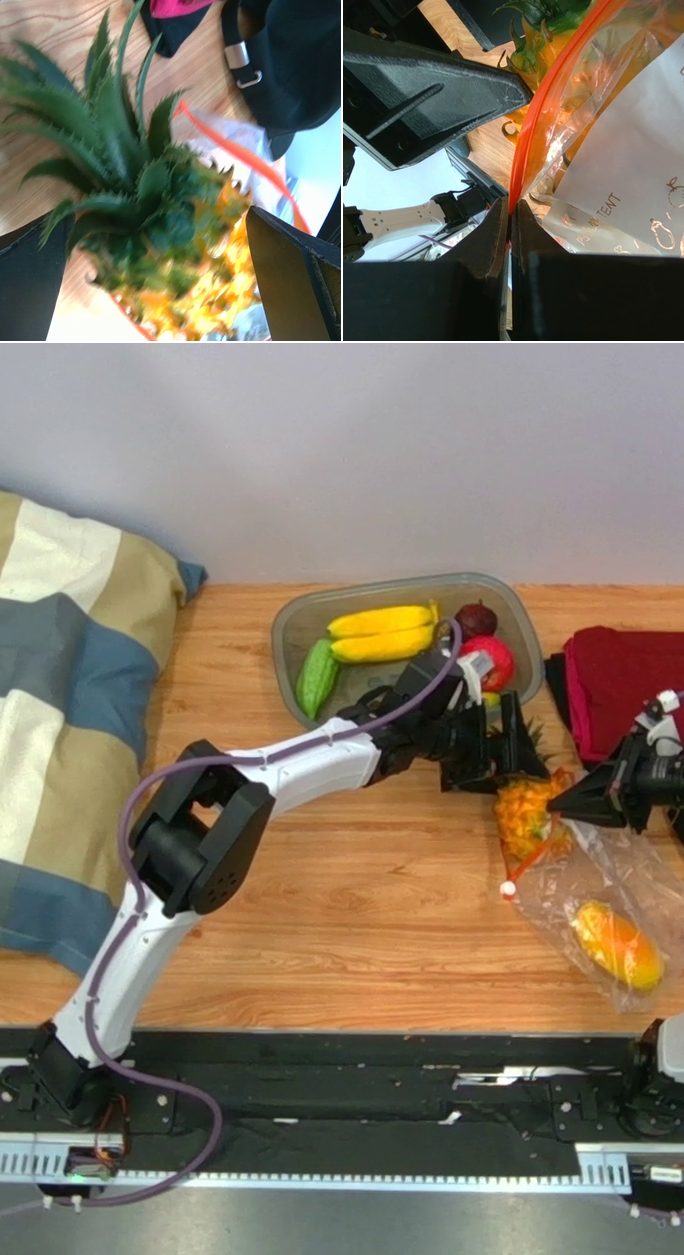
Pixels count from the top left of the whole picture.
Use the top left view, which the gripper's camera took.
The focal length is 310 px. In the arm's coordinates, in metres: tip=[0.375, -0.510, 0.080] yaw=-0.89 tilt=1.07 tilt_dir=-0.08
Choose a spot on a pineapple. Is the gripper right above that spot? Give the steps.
Pineapple: pixel (160, 227)
Going straight down, the gripper lands at: (160, 212)
Error right in the picture ≈ -0.016 m
Error up in the picture ≈ 0.000 m
Picture right, in the arm's axes = (cos(yaw), sin(yaw)) = (cos(-0.89), sin(-0.89)) = (0.629, -0.777)
Picture up, in the arm's axes = (-sin(yaw), cos(yaw)) = (0.777, 0.629)
Move = error right × picture right + error up × picture up = -0.016 × (0.629, -0.777) + 0.000 × (0.777, 0.629) = (-0.010, 0.012) m
Goal = tip + move = (0.375, -0.510) + (-0.010, 0.012) = (0.365, -0.498) m
Length of the move = √((-0.010)² + 0.012²) = 0.016 m
Lined up (within 0.02 m)? 0.016 < 0.02, so yes
